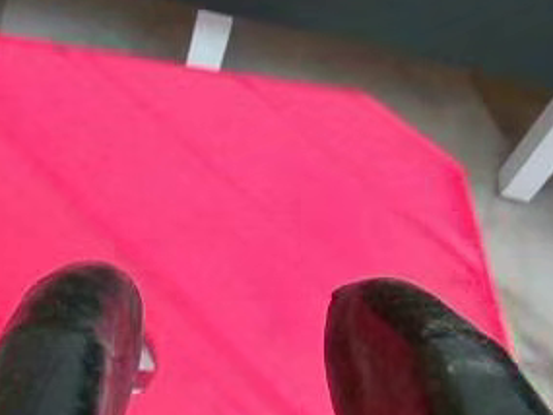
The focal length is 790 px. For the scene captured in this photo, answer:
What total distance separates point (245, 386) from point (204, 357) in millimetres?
14

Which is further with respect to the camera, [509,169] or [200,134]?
[509,169]

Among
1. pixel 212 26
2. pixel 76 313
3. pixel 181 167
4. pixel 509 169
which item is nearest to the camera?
pixel 76 313

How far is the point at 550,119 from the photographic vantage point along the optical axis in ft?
2.971

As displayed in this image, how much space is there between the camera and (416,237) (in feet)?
0.923

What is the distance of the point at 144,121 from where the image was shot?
283 millimetres

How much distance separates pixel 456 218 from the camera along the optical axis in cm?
29.5

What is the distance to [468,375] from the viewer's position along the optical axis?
0.234 feet

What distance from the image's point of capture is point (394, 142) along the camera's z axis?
0.314 m

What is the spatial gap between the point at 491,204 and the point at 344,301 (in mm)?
907

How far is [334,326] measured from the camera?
104mm

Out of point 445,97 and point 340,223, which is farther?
point 445,97

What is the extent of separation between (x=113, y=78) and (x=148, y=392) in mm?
133

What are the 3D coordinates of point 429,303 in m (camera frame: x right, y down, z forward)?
(0.016, 0.011, 0.087)

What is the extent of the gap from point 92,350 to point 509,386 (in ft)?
0.122

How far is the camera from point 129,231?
0.247 m

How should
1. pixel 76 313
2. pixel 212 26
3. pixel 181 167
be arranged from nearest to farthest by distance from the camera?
pixel 76 313, pixel 181 167, pixel 212 26

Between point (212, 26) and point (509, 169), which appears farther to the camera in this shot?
point (509, 169)

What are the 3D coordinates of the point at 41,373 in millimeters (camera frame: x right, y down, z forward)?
(-20, 14, 64)

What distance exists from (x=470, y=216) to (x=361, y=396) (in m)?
0.217

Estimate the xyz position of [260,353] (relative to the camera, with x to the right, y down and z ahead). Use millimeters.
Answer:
(-5, 43, 229)

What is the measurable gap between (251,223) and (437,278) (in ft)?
0.215

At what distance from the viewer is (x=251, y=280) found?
24.7 cm
